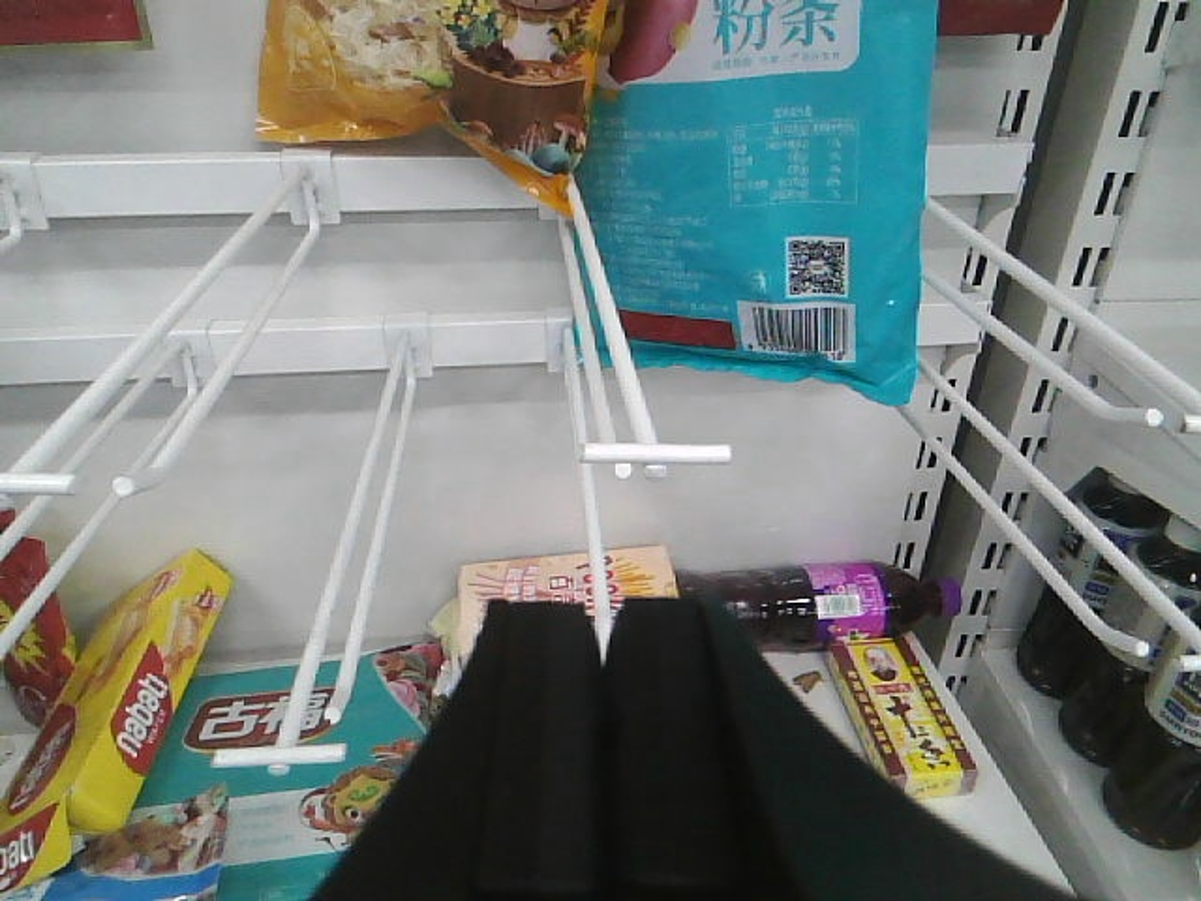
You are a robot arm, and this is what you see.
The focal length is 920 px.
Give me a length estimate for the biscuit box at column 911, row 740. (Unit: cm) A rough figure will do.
12
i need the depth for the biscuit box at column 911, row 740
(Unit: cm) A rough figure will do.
60
